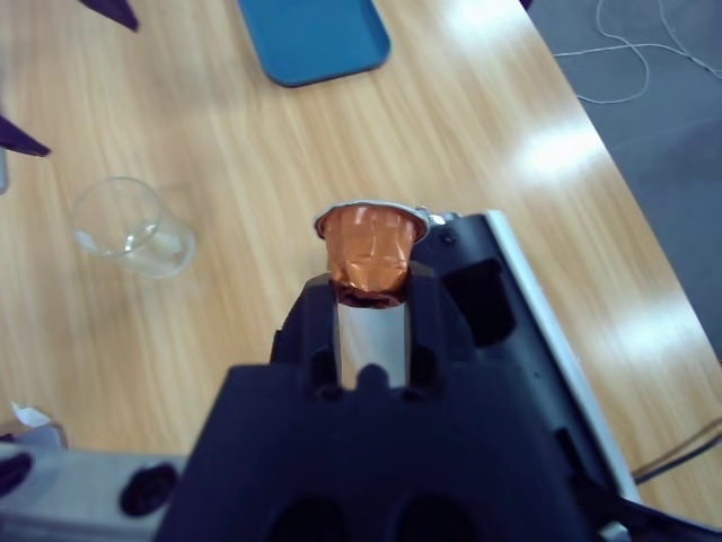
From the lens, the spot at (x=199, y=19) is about 16.5 inches away.
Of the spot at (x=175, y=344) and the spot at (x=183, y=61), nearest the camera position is the spot at (x=175, y=344).
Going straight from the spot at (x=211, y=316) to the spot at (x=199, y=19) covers 15.1 inches.
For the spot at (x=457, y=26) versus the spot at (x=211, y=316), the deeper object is the spot at (x=457, y=26).
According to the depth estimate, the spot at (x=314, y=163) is 15.5 inches from the camera.
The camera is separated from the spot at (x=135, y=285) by 13.5 inches.
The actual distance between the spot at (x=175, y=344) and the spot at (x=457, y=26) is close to 21.2 inches.
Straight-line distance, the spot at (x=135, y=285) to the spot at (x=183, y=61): 11.0 inches.
